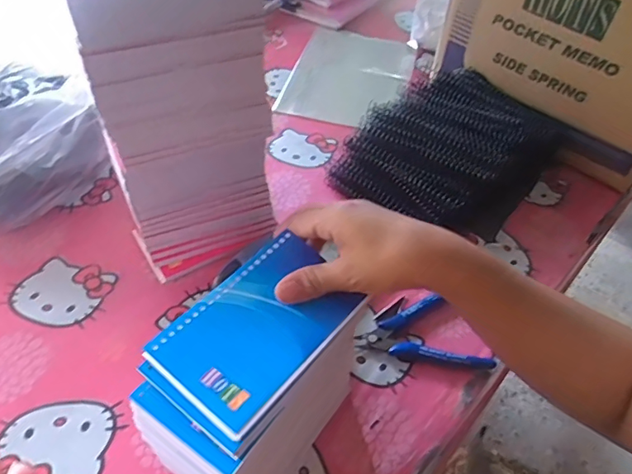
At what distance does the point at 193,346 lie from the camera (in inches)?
12.61

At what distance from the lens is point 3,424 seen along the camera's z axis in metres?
0.40

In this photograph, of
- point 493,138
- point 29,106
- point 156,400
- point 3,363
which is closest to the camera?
point 156,400

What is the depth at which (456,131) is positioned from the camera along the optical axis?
1.904 ft

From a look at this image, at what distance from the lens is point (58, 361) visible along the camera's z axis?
17.37 inches

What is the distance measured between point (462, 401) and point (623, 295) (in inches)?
55.47

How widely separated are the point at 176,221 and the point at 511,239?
14.09 inches

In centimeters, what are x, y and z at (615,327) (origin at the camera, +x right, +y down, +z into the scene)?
(21.8, 6.6, 35.9)

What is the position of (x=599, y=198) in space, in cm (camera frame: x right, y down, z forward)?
(34.6, -4.7, 60.4)

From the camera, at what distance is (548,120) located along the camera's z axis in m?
0.62

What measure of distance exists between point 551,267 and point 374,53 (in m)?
0.47

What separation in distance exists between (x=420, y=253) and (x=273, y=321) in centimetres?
10.7

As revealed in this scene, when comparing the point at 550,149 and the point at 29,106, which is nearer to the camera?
the point at 29,106

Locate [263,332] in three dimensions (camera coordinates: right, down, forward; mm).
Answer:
(-34, 62, 334)

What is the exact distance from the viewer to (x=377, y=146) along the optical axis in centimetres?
58.2

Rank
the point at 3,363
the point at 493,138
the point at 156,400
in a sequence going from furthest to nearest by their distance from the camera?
the point at 493,138, the point at 3,363, the point at 156,400

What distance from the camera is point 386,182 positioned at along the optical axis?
0.57 metres

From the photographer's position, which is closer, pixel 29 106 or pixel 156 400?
pixel 156 400

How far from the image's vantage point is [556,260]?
0.54 meters

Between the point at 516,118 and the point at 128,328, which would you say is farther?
the point at 516,118

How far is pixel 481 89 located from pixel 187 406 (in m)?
0.53

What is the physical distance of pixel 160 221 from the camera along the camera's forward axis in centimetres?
49.3

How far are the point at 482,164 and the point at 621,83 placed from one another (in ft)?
0.61
